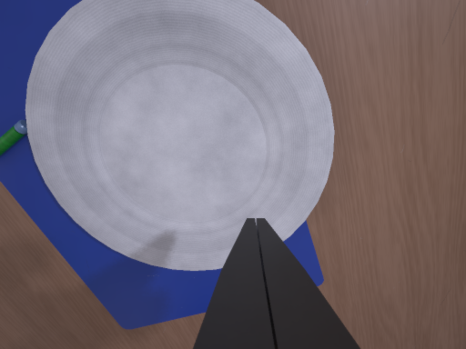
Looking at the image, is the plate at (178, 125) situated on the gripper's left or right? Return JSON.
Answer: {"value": "left"}
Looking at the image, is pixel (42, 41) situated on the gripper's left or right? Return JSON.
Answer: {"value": "left"}
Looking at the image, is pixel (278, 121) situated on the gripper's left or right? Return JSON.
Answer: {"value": "right"}
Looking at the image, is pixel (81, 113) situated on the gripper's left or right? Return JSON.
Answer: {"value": "left"}
